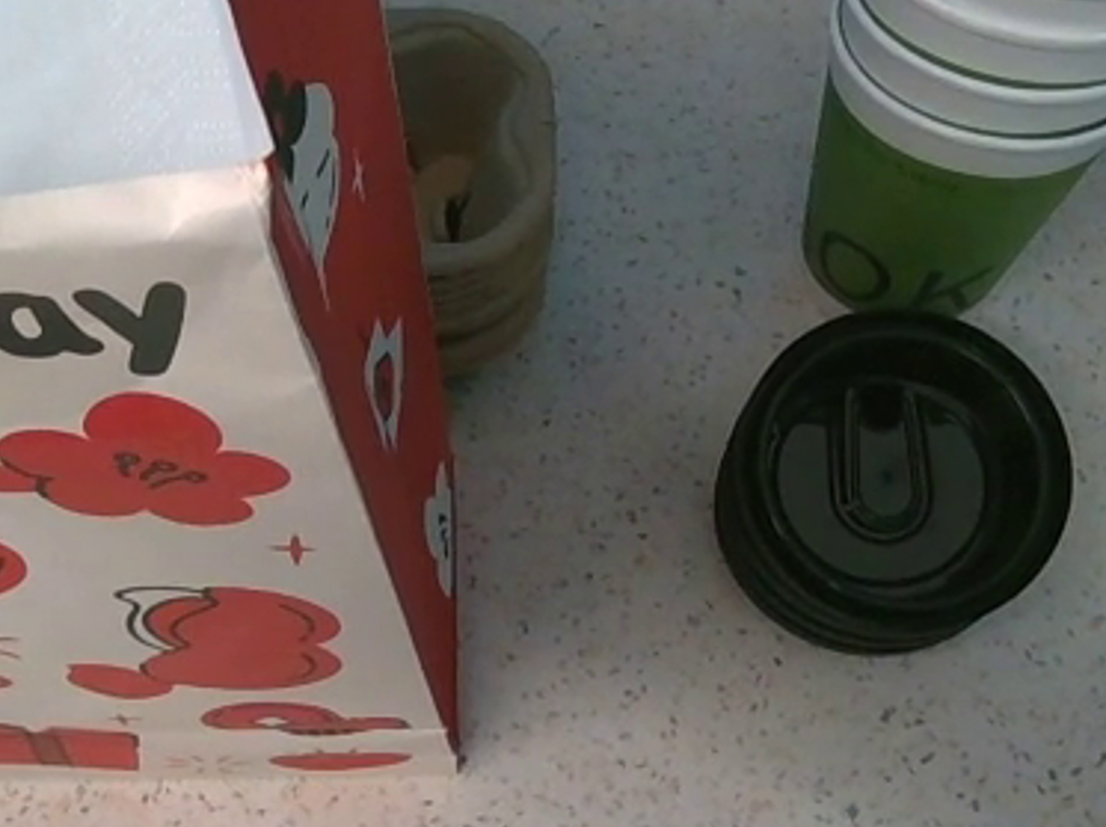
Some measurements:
Would lifting the black lid straight up in the picture leave it on the right side of the image?
yes

If the image were cropped to keep only x >= width / 2, would the green cup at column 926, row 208 be cut out?
no

